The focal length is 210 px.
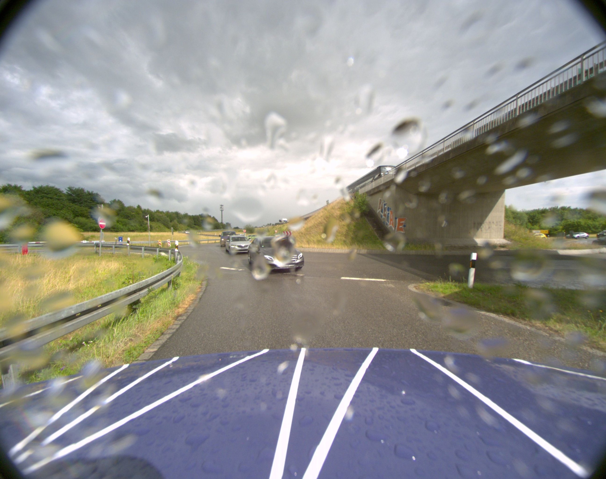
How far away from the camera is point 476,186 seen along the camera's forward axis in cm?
1716

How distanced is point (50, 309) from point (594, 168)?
25.6m

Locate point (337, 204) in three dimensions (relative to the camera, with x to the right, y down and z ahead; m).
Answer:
(4.57, -5.13, 28.86)

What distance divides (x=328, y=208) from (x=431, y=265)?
2280 centimetres

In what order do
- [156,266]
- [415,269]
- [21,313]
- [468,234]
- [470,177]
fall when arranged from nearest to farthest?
1. [21,313]
2. [415,269]
3. [156,266]
4. [470,177]
5. [468,234]

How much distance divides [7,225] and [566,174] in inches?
2410

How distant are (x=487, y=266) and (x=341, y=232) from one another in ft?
42.0

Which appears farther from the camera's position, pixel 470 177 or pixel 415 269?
pixel 470 177

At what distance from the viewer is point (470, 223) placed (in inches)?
820

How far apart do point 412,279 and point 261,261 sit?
5814 mm

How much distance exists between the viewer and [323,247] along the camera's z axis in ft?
59.0

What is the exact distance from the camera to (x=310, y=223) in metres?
30.4

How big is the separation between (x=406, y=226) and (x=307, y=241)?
9866 millimetres

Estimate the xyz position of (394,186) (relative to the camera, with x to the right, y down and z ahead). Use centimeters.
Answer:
(864, -528, 2033)

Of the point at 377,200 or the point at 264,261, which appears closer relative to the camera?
the point at 264,261

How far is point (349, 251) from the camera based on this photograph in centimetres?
1577

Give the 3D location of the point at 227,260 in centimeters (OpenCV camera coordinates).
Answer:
(-498, 119, 1378)

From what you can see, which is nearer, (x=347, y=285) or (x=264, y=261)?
(x=347, y=285)

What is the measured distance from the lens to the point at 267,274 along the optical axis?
9.13m

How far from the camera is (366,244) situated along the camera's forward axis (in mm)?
19247

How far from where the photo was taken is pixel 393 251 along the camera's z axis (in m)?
15.3

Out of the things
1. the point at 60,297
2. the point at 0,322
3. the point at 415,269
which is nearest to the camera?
the point at 0,322

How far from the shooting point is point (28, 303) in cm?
540
